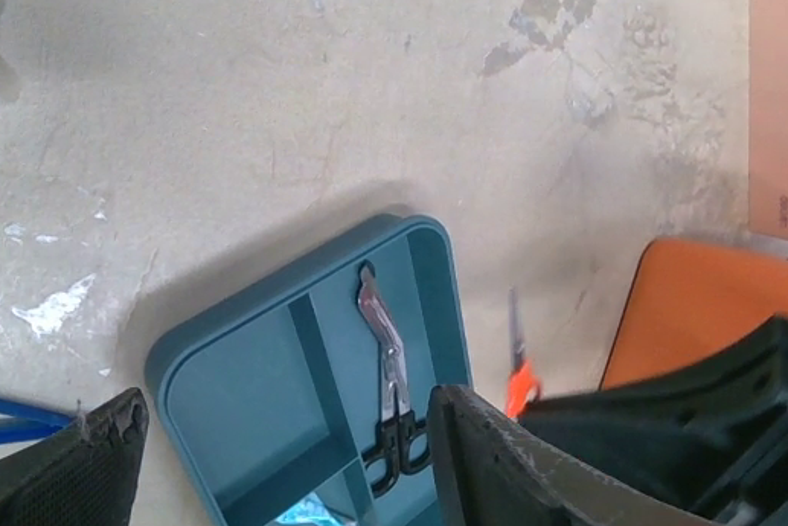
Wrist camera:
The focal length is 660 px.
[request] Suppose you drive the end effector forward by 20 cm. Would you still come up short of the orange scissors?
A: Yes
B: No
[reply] B
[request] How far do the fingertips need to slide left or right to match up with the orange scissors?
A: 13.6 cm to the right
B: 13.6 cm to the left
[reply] A
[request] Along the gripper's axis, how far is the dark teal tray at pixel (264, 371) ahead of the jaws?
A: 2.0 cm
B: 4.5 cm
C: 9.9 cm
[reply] C
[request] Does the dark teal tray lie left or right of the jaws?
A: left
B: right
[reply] A
